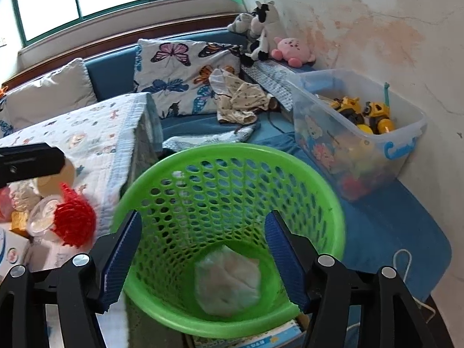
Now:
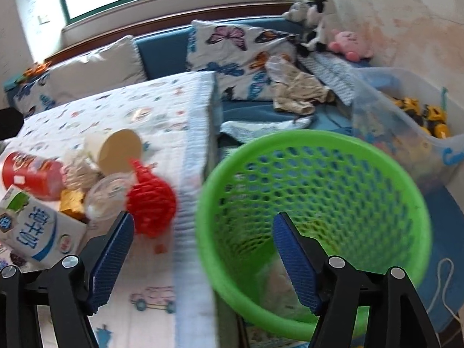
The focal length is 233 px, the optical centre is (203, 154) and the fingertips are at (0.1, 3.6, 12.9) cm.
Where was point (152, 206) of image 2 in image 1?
[72, 221]
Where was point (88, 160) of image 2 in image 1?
[32, 185]
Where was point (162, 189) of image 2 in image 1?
[81, 206]
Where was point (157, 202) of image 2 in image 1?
[76, 217]
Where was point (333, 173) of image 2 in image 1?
[251, 181]
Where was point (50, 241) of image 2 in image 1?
[1, 254]
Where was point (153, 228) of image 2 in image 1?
[74, 239]
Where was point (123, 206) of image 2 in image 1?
[52, 222]
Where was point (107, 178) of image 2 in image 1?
[44, 199]
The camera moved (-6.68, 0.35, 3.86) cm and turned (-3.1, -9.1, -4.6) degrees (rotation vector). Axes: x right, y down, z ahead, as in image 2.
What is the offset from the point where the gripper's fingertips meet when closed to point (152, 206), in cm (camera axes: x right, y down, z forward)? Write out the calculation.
Same point in image 1: (72, 221)
Lens distortion: too large to triangulate
Depth: about 20.9 cm
Right of the camera: about -4.7 cm
Down from the camera: about 4.8 cm
From the fingertips = (right, down, depth) - fingertips = (-4.7, 4.8, 20.9) - (0.1, 3.6, 12.9) = (-4.8, 1.2, 8.0) cm
Between the fingers? no
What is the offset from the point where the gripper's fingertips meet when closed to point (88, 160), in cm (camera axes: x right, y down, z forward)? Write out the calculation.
Same point in image 1: (32, 185)
Lens distortion: too large to triangulate
Depth: about 30.0 cm
Right of the camera: about -16.1 cm
Down from the camera: about 0.8 cm
From the fingertips = (right, down, depth) - fingertips = (-16.1, 0.8, 30.0) - (0.1, 3.6, 12.9) = (-16.2, -2.8, 17.1) cm
Between the fingers? no
